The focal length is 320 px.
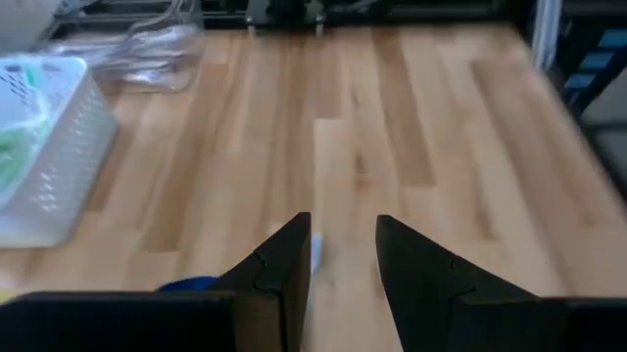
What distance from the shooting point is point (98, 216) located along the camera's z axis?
0.331 metres

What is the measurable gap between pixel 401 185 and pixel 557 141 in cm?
20.4

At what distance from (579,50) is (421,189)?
0.448 m

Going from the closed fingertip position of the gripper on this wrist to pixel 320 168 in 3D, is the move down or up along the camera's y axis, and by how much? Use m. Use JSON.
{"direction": "up", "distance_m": 0.030}

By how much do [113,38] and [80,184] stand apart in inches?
11.51

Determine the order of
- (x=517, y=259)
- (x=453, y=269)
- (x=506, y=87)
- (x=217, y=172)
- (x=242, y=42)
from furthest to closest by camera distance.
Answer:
1. (x=242, y=42)
2. (x=506, y=87)
3. (x=217, y=172)
4. (x=517, y=259)
5. (x=453, y=269)

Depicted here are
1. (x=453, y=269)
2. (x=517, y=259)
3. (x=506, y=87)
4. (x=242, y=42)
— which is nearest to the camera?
(x=453, y=269)

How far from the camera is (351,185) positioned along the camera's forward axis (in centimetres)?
34.6

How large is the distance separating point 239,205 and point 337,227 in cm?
10.5

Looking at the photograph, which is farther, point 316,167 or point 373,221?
point 316,167

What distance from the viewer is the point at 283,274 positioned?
65 mm

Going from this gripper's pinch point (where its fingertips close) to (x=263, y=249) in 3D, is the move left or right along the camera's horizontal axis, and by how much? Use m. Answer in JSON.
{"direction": "left", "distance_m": 0.023}

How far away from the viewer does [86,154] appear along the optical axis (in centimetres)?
33.8

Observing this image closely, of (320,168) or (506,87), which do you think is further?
(506,87)

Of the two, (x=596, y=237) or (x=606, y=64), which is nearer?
(x=596, y=237)

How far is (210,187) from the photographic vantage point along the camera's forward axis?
348mm

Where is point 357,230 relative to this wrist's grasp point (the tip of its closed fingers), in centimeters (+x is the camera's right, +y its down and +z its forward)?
(3.1, 3.2, 20.6)

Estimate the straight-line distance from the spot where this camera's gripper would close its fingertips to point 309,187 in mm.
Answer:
237

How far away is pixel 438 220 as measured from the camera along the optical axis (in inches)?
12.60

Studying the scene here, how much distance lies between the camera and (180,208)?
1.096 feet

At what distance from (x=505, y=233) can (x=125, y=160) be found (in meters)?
0.422

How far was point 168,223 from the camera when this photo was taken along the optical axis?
32.5 cm

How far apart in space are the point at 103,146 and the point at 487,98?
48.3 centimetres

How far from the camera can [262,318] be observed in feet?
0.153

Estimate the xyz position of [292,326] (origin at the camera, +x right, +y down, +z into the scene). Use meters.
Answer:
(-0.005, 0.034, 0.073)

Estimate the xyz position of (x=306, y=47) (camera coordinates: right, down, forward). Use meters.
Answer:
(-0.014, -0.203, 0.488)

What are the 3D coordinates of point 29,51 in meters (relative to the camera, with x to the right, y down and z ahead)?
(-0.423, -0.189, 0.465)
